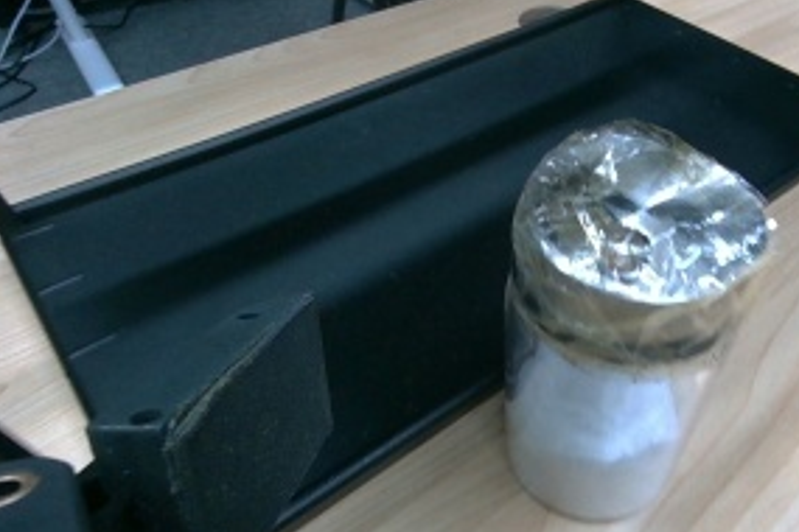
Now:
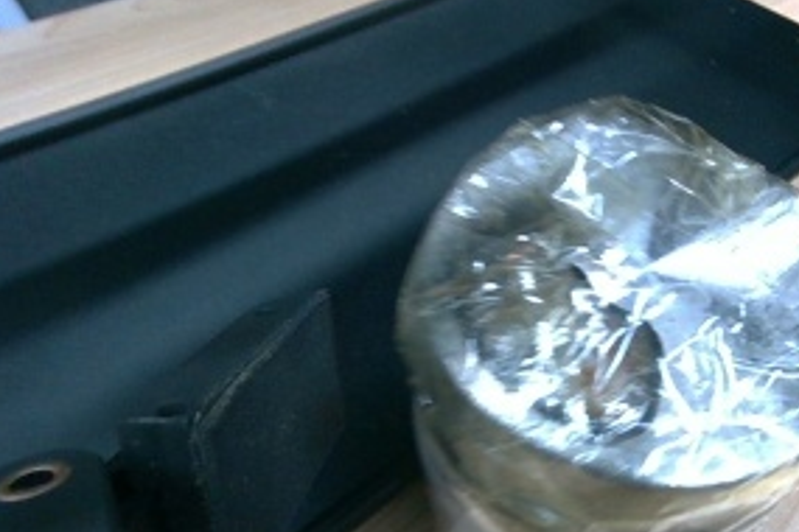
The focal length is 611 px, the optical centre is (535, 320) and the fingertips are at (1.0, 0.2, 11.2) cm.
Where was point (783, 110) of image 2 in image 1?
[773, 140]
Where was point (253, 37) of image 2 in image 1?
[350, 80]
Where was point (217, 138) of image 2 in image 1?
[328, 158]
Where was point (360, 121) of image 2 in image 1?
[433, 143]
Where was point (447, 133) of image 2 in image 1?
[506, 153]
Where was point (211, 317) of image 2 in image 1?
[325, 289]
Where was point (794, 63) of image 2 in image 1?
[786, 103]
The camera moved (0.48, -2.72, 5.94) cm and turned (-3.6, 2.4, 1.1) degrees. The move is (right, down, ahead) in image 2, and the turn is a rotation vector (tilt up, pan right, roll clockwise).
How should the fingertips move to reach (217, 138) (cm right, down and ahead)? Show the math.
Match in image 1: (328, 158)
Lens distortion: small
With the camera's turn undone = (328, 158) rotated by (3.6, -2.4, -1.1) degrees = (291, 118)
Disparity in x = 291 - 217 = 74 px
Pixels from centre = 291 - 535 = -244 px
Depth = (focal length * move right - pixels from centre * move ahead) / disparity = (611 * 0.48 - (-244) * 5.94) / 74 = (293.28 - (-1449.36)) / 74 = 1742.64 / 74 = 23.5 cm
Right of the camera ≈ -12.4 cm
Down from the camera ≈ -7.1 cm
Offset = (right, down, depth) - fingertips = (-12.4, -7.1, 23.5) - (1.0, 0.2, 11.2) = (-13.4, -7.3, 12.3) cm
Between the fingers? no
